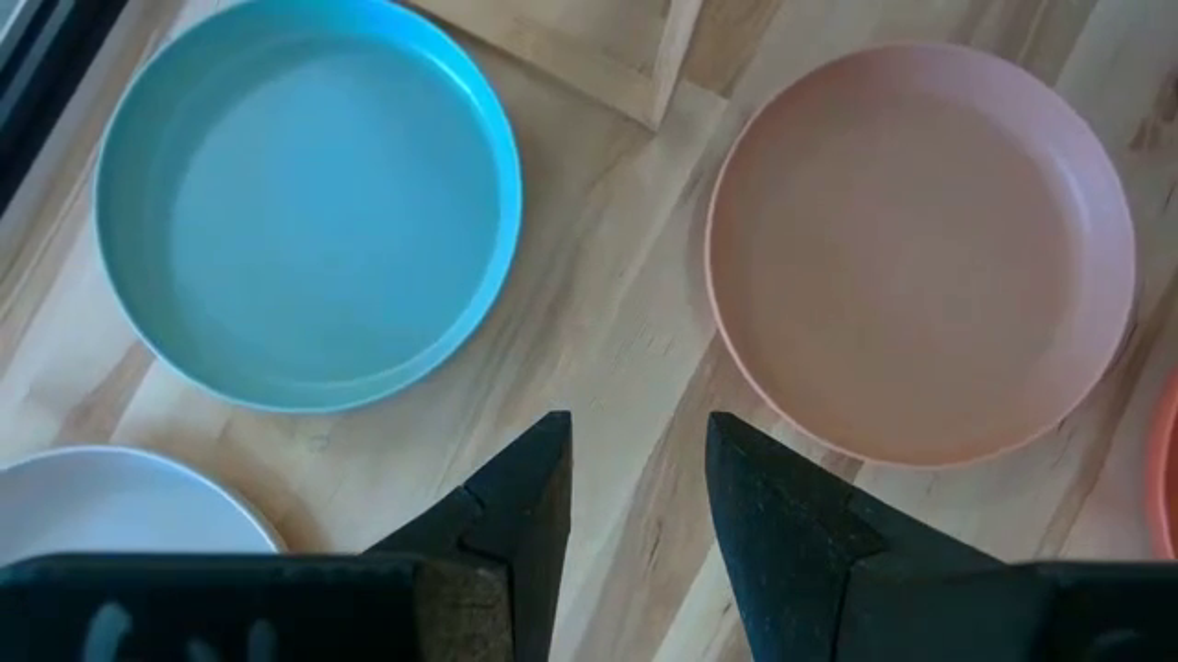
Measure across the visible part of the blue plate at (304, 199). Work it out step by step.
Physical span ≈ 18.7 cm
Edge pixels: (96, 205), (521, 205)
Span in the image = 521 − 96 = 425 px
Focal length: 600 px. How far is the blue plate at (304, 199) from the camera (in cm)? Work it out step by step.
Depth = focal length × physical span ÷ span in the image = 600 × 18.7 ÷ 425 = 26.4 cm
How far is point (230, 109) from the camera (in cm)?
27.6
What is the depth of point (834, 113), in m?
0.27
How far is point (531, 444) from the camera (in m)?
0.09
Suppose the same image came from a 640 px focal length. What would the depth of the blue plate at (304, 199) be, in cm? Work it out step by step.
Depth = focal length × physical span ÷ span in the image = 640 × 18.7 ÷ 425 = 28.2 cm
